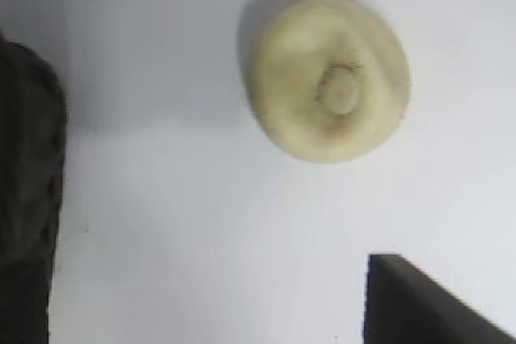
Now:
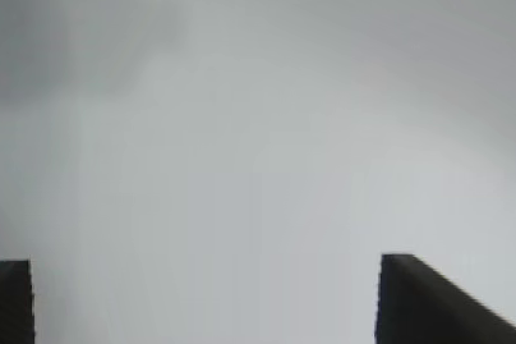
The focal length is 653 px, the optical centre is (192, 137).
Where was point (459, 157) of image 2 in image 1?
out of view
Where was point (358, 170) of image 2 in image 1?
out of view
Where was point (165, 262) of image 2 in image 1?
hidden
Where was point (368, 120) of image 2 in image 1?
out of view
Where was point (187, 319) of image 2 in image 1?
out of view
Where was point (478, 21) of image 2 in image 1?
out of view
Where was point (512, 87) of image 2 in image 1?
out of view
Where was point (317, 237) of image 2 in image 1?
out of view
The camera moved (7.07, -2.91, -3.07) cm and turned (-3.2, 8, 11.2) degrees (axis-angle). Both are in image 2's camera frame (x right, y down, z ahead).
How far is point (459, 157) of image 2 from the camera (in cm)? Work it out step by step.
Same point in image 1: out of view, so can't triangulate
Depth: about 28.9 cm
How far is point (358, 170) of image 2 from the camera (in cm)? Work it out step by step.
Same point in image 1: out of view, so can't triangulate
Depth: about 29.1 cm
